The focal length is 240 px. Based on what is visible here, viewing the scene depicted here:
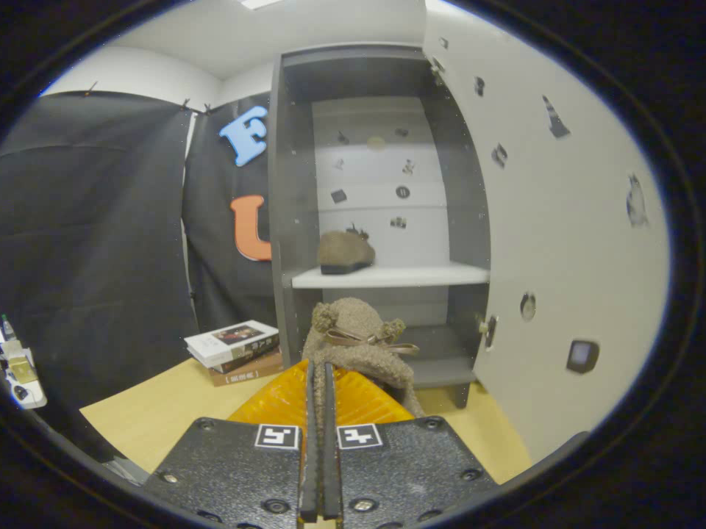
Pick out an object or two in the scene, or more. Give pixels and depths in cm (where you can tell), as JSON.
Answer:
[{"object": "fuzzy brown shoe", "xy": [356, 345]}, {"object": "cabinet door", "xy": [558, 242]}, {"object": "white shelf", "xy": [418, 275], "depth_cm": 39.0}, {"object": "shoe cabinet", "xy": [293, 184], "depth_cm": 44.4}]

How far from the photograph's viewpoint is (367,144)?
0.603 m

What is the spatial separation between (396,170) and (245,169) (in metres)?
0.691

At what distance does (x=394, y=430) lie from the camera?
6.4cm

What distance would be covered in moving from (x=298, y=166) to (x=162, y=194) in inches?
32.55

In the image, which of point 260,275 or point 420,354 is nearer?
point 420,354

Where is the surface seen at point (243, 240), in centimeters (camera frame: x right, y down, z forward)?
(-44.0, -11.4, 88.0)

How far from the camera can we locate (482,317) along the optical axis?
385mm

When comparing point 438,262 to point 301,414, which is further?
point 438,262

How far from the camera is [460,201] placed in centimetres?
49.5

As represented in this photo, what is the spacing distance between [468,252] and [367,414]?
482 mm

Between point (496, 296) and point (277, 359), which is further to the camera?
point (277, 359)

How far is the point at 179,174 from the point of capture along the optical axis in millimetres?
868

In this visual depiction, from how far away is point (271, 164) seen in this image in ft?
1.197

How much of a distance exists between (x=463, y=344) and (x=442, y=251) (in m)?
0.283

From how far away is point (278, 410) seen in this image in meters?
0.080

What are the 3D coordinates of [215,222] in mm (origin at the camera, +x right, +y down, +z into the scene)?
(-603, -219, 915)

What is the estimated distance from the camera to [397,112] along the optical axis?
58.0 centimetres
